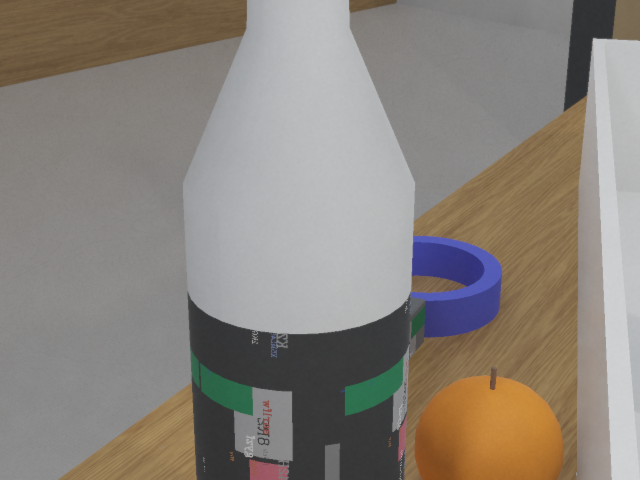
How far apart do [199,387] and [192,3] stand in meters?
4.09

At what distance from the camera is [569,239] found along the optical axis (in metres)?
0.81

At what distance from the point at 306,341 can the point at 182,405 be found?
0.856ft

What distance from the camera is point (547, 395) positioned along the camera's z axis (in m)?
0.61

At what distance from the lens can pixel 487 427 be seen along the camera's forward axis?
0.48 metres

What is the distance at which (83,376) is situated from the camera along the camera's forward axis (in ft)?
6.75

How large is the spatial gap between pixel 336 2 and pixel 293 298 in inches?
3.55

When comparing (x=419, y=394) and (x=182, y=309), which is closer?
(x=419, y=394)

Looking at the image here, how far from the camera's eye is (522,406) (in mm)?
488

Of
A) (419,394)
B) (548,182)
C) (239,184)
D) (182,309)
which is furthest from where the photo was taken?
(182,309)

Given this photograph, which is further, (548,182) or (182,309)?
(182,309)

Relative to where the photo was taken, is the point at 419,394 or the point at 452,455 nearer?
the point at 452,455

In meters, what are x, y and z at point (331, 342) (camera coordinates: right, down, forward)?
(0.004, 0.032, 0.355)

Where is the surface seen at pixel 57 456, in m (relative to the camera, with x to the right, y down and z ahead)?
(-0.420, 0.347, 1.822)

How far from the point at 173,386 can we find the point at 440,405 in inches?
61.83

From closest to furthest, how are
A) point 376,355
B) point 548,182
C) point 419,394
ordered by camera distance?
1. point 376,355
2. point 419,394
3. point 548,182

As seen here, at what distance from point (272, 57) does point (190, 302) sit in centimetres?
8.8

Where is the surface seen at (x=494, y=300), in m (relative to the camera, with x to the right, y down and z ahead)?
(0.105, 0.036, 0.686)

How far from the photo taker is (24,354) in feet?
6.99

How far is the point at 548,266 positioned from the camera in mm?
763

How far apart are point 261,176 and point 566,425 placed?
0.30m

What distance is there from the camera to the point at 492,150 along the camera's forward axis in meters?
3.24

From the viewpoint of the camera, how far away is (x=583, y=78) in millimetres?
2912
